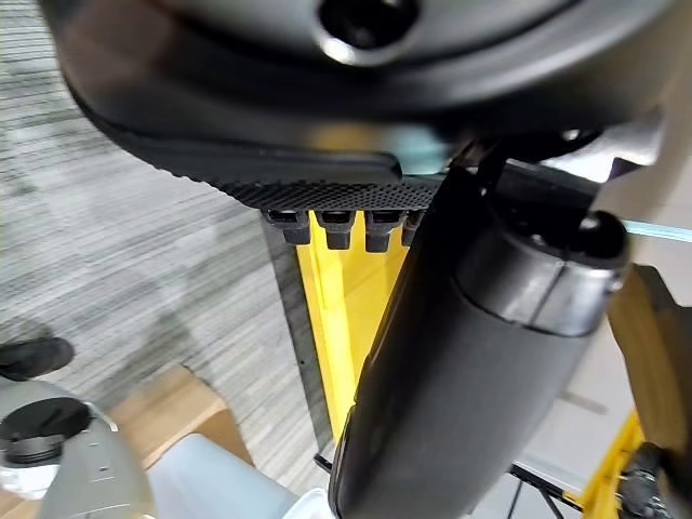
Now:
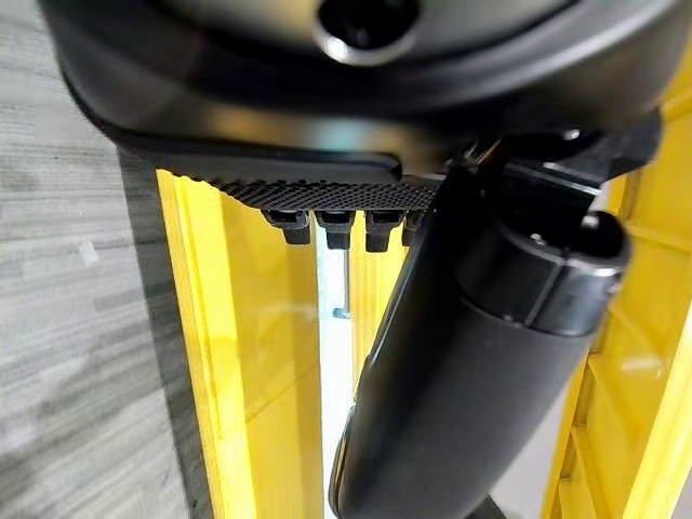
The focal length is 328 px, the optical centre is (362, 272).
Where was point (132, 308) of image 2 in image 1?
hidden
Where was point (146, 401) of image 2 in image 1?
[259, 274]
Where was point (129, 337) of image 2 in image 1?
[242, 218]
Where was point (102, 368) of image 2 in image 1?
[224, 243]
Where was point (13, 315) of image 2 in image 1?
[149, 191]
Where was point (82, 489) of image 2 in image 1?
[220, 338]
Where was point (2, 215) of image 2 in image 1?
hidden
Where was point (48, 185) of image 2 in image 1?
hidden
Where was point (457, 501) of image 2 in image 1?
on the gripper
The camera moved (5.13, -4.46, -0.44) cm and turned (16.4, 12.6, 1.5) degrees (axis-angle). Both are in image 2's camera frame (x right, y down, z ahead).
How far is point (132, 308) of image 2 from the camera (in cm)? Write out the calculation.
Same point in image 1: hidden, so can't triangulate
Estimated depth ≈ 72.4 cm
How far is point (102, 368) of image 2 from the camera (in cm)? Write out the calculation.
Same point in image 1: (224, 243)
Lens distortion: small
Corrected for the turn = (224, 243) rotated by (-16.4, -12.6, -1.5) degrees = (125, 346)
Parallax in x = 125 - 102 = 23 px
Pixels from centre = 125 - 362 = -237 px
Depth = (focal length * move right - pixels from centre * move ahead) / parallax = (328 * 5.13 - (-237) * (-0.44)) / 23 = (1682.64 - 104.28) / 23 = 1578.36 / 23 = 68.6 cm
